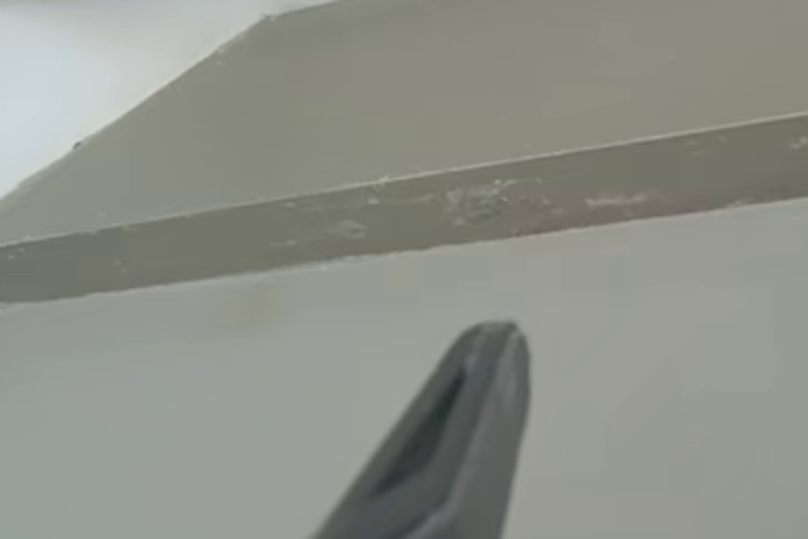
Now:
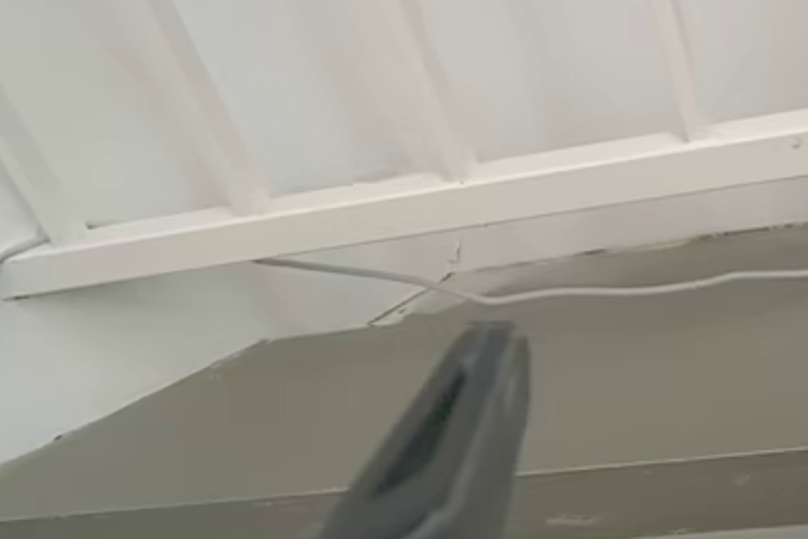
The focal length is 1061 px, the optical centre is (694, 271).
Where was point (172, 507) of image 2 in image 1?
[195, 213]
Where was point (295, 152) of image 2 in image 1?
out of view
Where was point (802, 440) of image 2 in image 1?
out of view
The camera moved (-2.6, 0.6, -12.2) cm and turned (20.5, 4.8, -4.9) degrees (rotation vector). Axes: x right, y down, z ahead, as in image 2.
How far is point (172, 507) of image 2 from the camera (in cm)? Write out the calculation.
Match in image 1: (195, 213)
Lens distortion: small
With the camera's turn undone = (195, 213) rotated by (-20.5, -4.8, 4.9) degrees = (49, 557)
Disparity in x = 49 − 172 = -123 px
Pixels from centre = 49 − 694 = -645 px
Depth = (focal length × move right − pixels from centre × move ahead) / disparity = (1061 × (-2.6) − (-645) × (-12.2)) / (-123) = (-2758.6 − 7869) / (-123) = -10627.6 / (-123) = 86.4 cm
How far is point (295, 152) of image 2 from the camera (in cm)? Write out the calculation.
Match in image 1: out of view, so can't triangulate
Depth ≈ 109.0 cm
